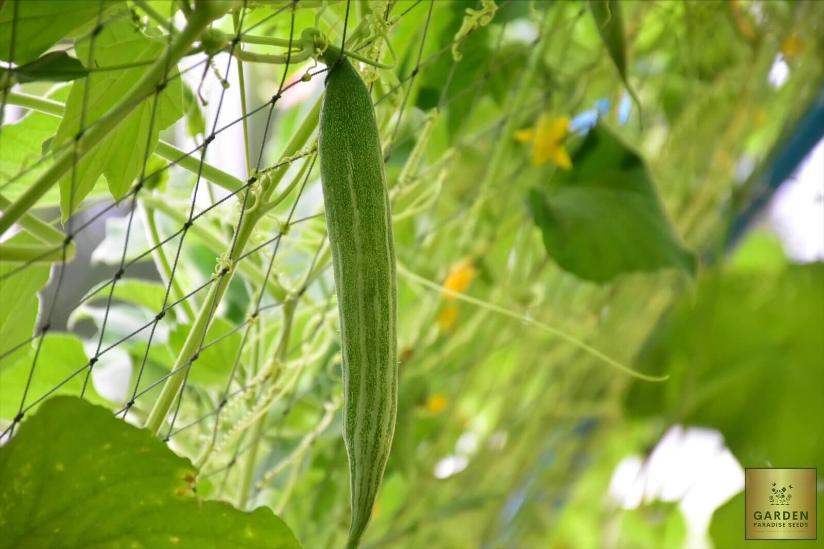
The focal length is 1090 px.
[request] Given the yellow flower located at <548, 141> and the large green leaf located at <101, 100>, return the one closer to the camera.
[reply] the large green leaf
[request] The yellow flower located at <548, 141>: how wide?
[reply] around 4.6cm
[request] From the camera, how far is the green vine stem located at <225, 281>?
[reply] around 59.2cm
